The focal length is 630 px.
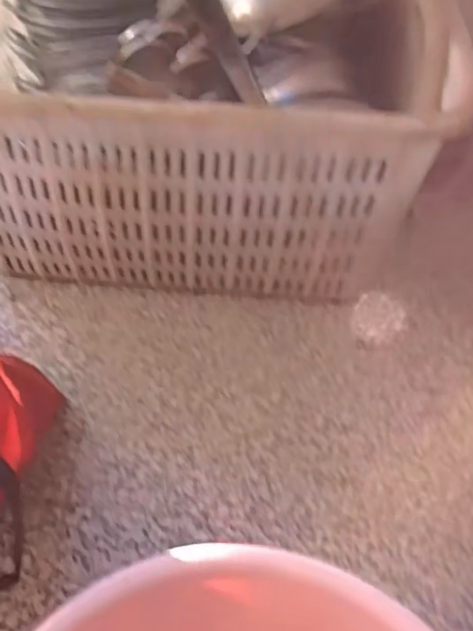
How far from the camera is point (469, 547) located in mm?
794

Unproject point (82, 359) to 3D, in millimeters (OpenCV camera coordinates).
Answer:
(-230, 66, 919)

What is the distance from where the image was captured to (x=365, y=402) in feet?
2.961

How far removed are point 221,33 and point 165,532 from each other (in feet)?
1.881

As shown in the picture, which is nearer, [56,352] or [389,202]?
[389,202]

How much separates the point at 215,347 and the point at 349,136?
369mm

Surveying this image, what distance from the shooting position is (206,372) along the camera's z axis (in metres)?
0.918

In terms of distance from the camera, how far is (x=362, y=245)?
891mm

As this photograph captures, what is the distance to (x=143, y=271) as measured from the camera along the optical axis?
94.7cm

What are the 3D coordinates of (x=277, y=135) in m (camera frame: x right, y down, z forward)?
(0.046, -0.208, 0.733)

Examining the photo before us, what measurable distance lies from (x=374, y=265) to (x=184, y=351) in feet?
1.020

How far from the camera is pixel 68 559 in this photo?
744 mm

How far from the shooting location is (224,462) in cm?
83.7

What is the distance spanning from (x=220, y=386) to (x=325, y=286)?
8.73 inches

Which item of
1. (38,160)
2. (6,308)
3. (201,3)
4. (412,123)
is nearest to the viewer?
(201,3)

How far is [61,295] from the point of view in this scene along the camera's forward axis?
3.204 ft

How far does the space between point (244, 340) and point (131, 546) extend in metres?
0.343

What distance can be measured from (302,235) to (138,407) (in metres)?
0.327

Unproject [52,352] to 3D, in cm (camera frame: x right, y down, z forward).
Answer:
(-27.6, 5.6, 92.3)

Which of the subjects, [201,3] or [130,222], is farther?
[130,222]

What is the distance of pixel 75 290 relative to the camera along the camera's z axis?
97.8 centimetres

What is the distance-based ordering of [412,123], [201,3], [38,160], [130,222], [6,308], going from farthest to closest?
[6,308] > [130,222] > [38,160] > [412,123] > [201,3]

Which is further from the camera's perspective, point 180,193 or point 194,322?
point 194,322
